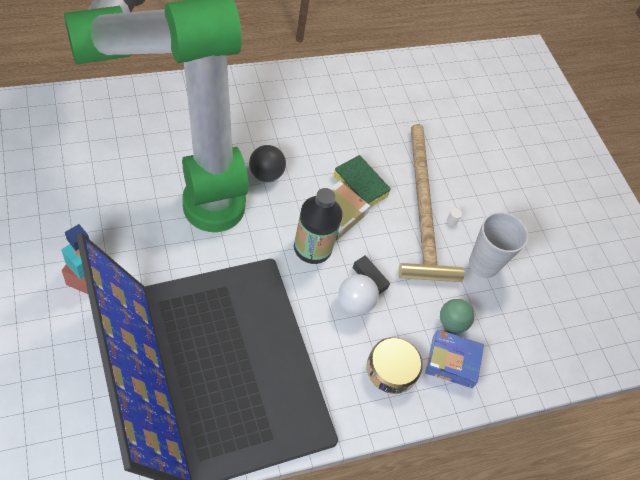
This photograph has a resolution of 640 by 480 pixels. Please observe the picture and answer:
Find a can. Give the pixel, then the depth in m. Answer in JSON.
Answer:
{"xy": [394, 365], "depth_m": 1.146}

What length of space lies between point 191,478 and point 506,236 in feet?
2.148

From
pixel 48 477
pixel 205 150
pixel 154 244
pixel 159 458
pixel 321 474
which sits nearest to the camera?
pixel 159 458

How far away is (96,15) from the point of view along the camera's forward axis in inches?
46.46

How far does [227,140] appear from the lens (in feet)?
3.780

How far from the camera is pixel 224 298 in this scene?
119.2cm

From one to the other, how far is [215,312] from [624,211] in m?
0.814

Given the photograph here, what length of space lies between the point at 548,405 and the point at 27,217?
913 millimetres

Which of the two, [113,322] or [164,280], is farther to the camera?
[164,280]

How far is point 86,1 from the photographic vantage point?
2.652 meters

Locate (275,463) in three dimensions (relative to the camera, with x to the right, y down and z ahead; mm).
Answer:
(-64, 324, 1066)

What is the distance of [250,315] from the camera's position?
3.882 ft

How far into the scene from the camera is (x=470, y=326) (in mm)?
1204

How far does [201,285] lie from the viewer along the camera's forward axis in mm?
1199

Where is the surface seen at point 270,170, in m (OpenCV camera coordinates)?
(-0.087, -0.122, 1.295)

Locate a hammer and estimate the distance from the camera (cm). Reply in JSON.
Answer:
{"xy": [426, 222], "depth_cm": 131.3}

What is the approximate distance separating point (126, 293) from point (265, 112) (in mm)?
509

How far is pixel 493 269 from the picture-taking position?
1.264 m

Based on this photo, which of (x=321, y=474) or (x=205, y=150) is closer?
(x=205, y=150)
